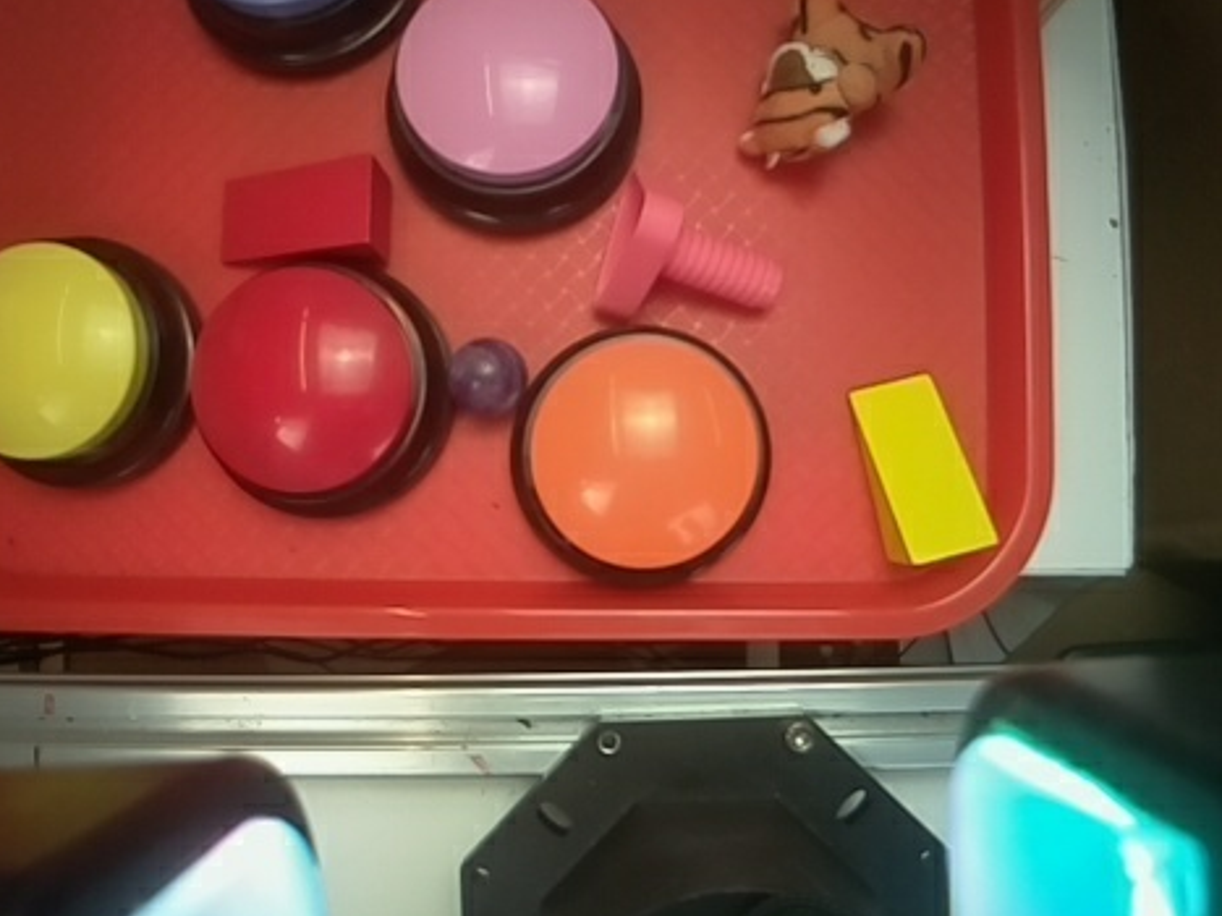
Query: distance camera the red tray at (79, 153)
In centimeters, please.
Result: 31.1 centimeters
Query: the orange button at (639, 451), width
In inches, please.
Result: 3.4 inches
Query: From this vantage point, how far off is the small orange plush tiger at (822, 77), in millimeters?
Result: 276 millimeters
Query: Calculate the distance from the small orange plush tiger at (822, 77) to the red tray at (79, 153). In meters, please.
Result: 0.273 meters
